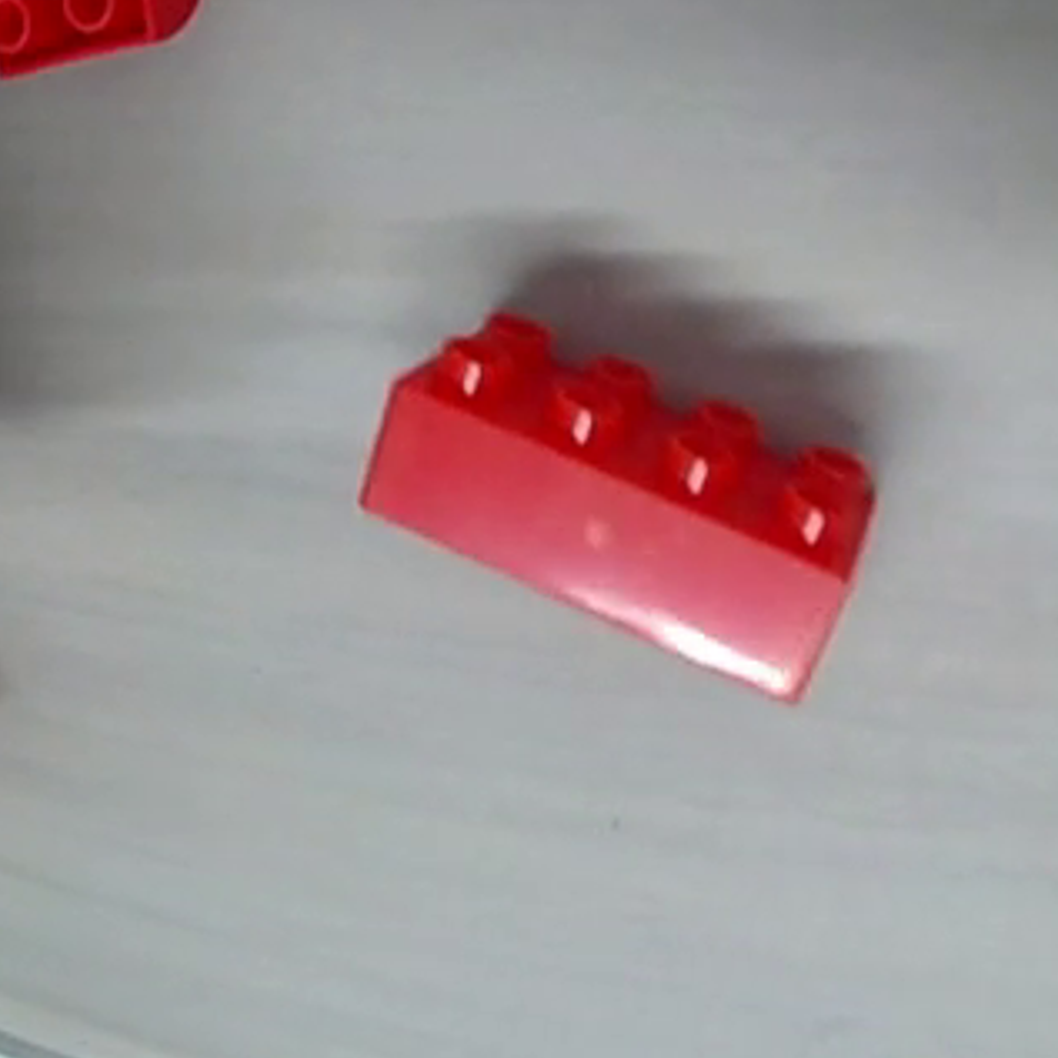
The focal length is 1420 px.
How long is it, the long red brick? Answer in a sentence. A ruler laid along the long red brick would read about 6.3 centimeters.
I want to know how far the long red brick is from the camera. Answer in a sentence. The distance from the camera to the long red brick comes out to 17.2 centimeters.
